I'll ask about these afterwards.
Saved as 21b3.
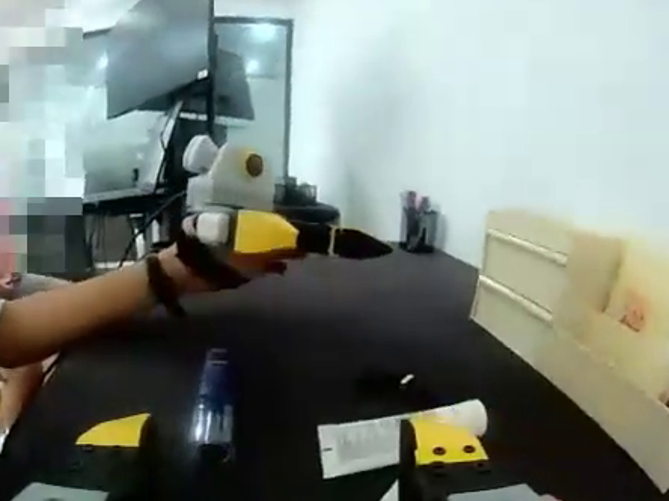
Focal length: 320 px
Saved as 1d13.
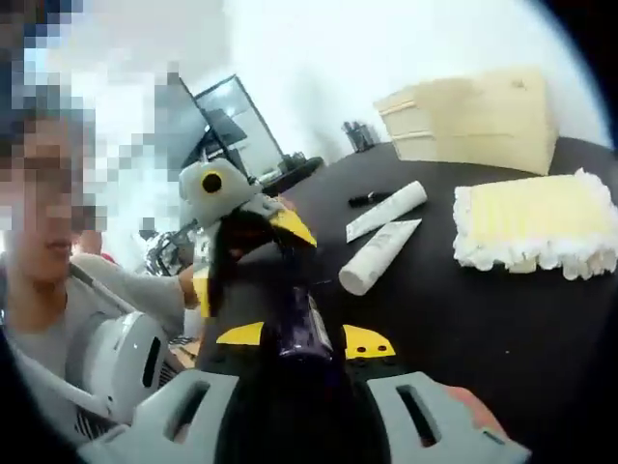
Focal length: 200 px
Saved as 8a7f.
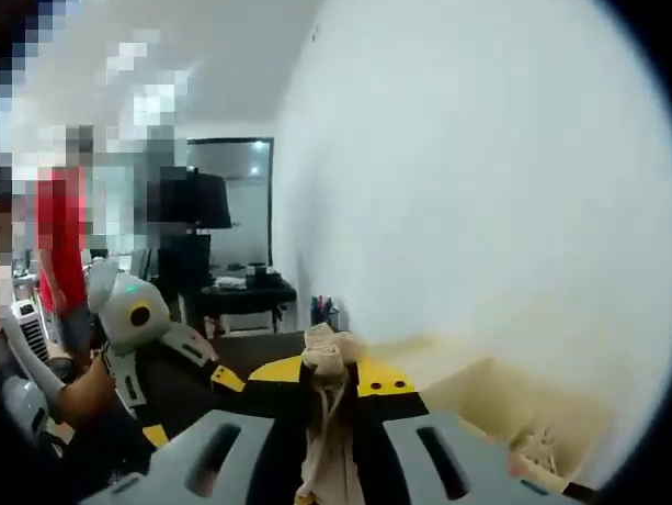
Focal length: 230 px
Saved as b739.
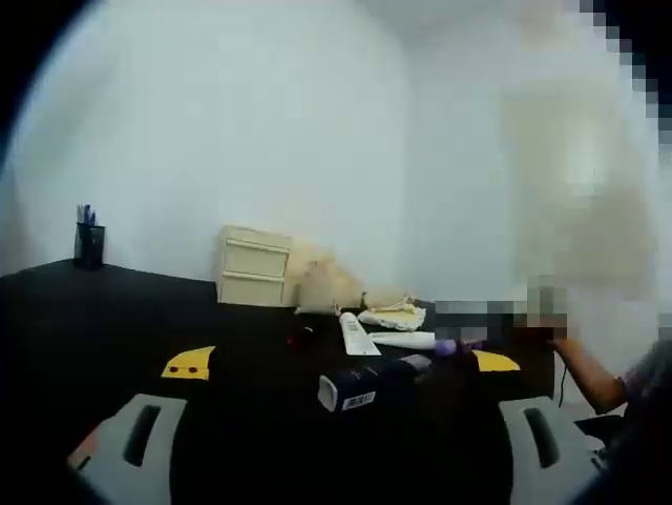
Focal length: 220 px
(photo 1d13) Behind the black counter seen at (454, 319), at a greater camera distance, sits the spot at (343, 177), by 44 centimeters.
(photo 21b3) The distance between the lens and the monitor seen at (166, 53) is 58 centimeters.
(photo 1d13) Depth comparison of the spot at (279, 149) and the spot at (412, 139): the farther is the spot at (279, 149).
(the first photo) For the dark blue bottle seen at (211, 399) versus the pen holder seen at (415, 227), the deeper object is the pen holder.
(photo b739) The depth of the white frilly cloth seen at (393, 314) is 44 centimeters.
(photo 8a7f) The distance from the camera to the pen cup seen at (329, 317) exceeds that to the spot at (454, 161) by 37 centimeters.
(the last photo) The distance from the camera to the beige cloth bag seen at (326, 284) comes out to 44 centimeters.
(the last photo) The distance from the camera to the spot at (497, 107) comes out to 58 centimeters.
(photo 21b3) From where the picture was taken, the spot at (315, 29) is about 165 centimeters away.
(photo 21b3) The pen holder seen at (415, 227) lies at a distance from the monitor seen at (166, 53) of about 73 centimeters.
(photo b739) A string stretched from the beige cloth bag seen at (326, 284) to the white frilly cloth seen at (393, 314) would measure 15 centimeters.
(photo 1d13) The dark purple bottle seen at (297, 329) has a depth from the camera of 10 centimeters.
